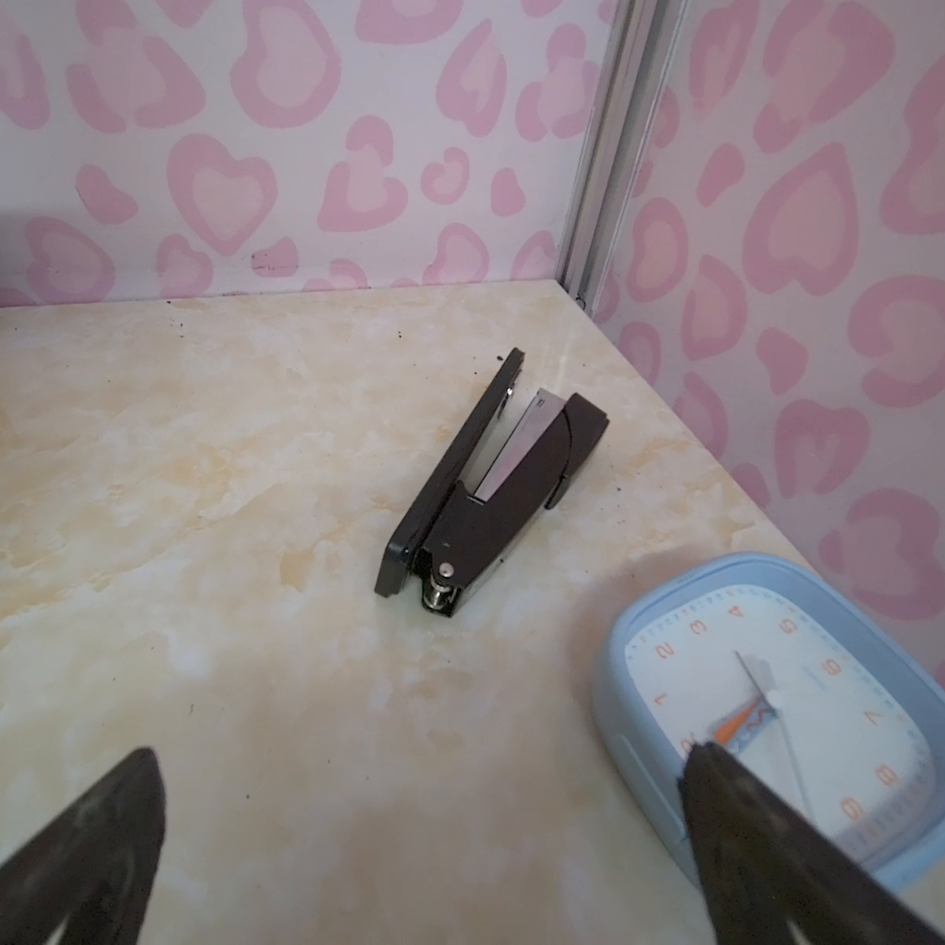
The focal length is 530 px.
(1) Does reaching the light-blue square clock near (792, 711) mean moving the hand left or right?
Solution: right
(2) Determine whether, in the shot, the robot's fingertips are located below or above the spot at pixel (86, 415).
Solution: below
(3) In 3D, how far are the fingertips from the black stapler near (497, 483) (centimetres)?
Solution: 16 cm
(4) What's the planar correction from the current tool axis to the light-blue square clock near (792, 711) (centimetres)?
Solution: right: 12 cm, down: 5 cm
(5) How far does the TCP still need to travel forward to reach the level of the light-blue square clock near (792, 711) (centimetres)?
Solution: 5 cm
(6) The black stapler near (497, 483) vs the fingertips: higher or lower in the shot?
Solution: higher
